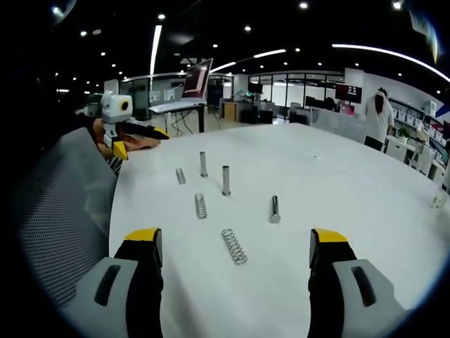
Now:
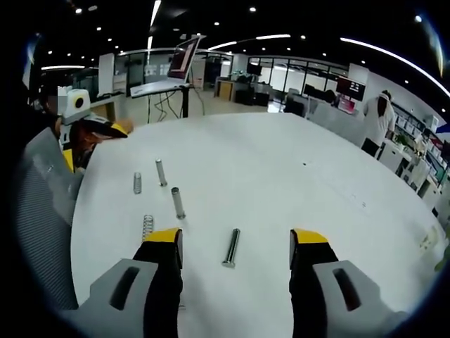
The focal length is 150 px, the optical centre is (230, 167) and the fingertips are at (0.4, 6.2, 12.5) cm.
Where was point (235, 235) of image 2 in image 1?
[275, 200]
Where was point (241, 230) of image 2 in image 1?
[278, 199]
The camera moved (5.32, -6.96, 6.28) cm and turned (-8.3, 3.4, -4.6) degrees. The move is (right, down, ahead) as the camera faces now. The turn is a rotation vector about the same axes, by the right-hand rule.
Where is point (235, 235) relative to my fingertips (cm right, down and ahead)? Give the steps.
In image 1: (275, 200)
Lens distortion: small
With the camera's turn undone = (275, 200) rotated by (8.3, -3.4, 4.6) degrees = (263, 180)
Shift in y = 180 − 235 = -55 px
Pixels from centre = 180 − 167 = 13 px
Depth = (focal length × move down − pixels from centre × move ahead) / shift = (150 × (-6.96) − 13 × 6.28) / (-55) = (-1044 − 81.64) / (-55) = -1125.64 / (-55) = 20.5 cm
Right of the camera ≈ 0.7 cm
Down from the camera ≈ 10.0 cm
From the fingertips = (right, down, depth) − fingertips = (0.7, 10.0, 20.5) − (0.4, 6.2, 12.5) = (0.3, 3.8, 8.0) cm
Would the fingertips close on that exact spot? no
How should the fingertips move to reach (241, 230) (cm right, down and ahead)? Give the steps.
In image 1: (278, 199)
Lens distortion: small
With the camera's turn undone = (278, 199) rotated by (8.3, -3.4, 4.6) degrees = (266, 180)
Shift in y = 180 − 230 = -50 px
Pixels from centre = 180 − 167 = 13 px
Depth = (focal length × move down − pixels from centre × move ahead) / shift = (150 × (-6.96) − 13 × 6.28) / (-50) = (-1044 − 81.64) / (-50) = -1125.64 / (-50) = 22.5 cm
Right of the camera ≈ 1.7 cm
Down from the camera ≈ 10.1 cm
From the fingertips = (right, down, depth) − fingertips = (1.7, 10.1, 22.5) − (0.4, 6.2, 12.5) = (1.3, 3.9, 10.0) cm
Would the fingertips close on that exact spot? no
